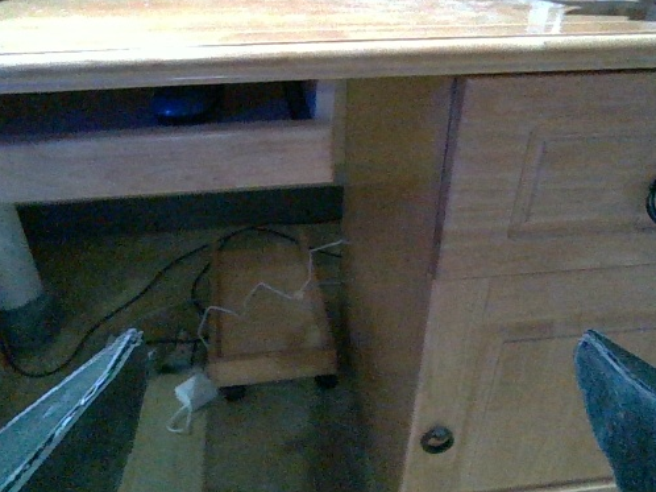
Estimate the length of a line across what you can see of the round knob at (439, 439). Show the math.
Actual span ≈ 4.2 cm
Endpoints: (420, 439), (453, 439)
Span in pixels = 453 − 420 = 33 px
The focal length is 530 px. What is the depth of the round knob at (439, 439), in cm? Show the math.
Depth = focal length × actual span ÷ span in pixels = 530 × 4.2 ÷ 33 = 67.5 cm
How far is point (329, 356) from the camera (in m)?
1.007
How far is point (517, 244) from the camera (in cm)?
48.9
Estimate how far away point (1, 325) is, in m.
1.211
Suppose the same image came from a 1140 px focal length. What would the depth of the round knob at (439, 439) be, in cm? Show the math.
Depth = focal length × actual span ÷ span in pixels = 1140 × 4.2 ÷ 33 = 145.1 cm
